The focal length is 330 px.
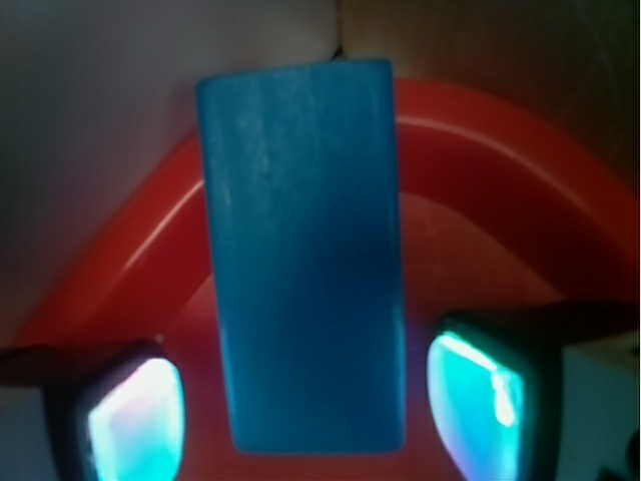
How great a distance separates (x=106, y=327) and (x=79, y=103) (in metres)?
0.039

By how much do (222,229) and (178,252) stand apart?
0.050 ft

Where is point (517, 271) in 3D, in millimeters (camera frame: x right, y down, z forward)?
(42, 5, 64)

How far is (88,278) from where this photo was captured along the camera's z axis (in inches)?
2.28

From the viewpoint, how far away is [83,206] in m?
0.058

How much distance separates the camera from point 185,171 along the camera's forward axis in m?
0.060

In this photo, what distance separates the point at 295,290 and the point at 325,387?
0.66 inches

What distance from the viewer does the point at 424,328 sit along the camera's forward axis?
2.59 inches

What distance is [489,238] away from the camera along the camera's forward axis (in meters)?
0.066

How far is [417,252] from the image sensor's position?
67 mm

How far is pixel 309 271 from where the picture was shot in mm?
52

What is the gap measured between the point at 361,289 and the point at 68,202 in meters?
0.052

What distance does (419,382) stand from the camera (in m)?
0.065

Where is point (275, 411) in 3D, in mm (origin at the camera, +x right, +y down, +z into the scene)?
(-5, 28, 55)

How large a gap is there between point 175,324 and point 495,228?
7.0cm

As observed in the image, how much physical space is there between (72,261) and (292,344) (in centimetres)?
4.4

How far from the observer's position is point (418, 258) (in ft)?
0.220

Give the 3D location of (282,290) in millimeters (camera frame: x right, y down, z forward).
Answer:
(-3, 7, 53)

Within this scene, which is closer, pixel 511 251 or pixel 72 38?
pixel 72 38

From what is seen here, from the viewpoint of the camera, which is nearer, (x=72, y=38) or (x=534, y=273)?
(x=72, y=38)
